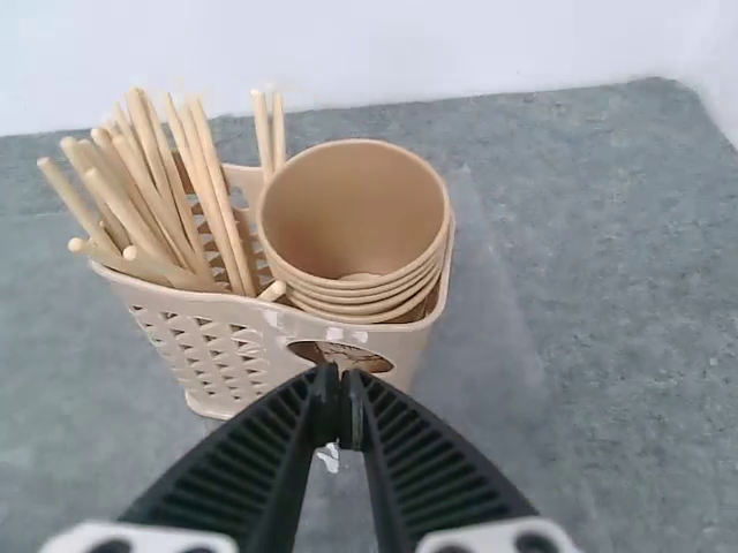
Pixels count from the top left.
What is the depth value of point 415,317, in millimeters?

about 212 mm

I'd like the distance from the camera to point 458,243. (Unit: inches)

about 17.1 in

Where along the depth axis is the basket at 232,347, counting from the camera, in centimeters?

about 25.0 cm

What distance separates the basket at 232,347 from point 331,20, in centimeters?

about 33.2 cm

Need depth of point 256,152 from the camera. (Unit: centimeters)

about 48.0 cm

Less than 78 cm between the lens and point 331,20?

yes

